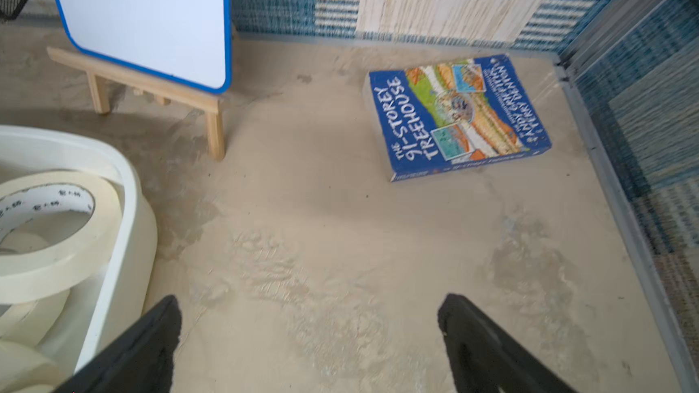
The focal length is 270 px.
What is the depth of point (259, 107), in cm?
38.1
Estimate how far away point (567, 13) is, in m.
0.399
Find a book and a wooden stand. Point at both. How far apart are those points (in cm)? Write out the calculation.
Book: pixel (454, 114), depth ≈ 33.9 cm
Wooden stand: pixel (98, 69), depth ≈ 29.8 cm
Difference across the image ≈ 41.3 cm
Depth difference = 33.9 - 29.8 = 4.1 cm
Total distance = √(difference across the image² + depth difference²) = √(41.3² + 4.1²) = 41.5 cm
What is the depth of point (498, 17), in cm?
41.4
